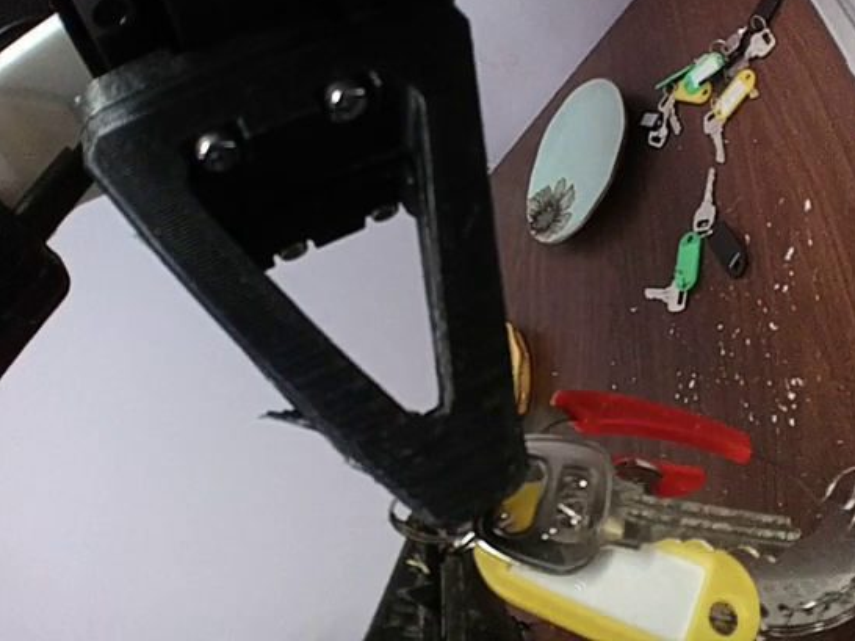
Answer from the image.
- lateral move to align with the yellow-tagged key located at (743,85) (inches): right: 9.0
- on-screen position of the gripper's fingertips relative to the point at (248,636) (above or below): above
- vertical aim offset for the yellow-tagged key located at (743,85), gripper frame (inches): up: 3.1
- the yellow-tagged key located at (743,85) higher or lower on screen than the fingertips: higher
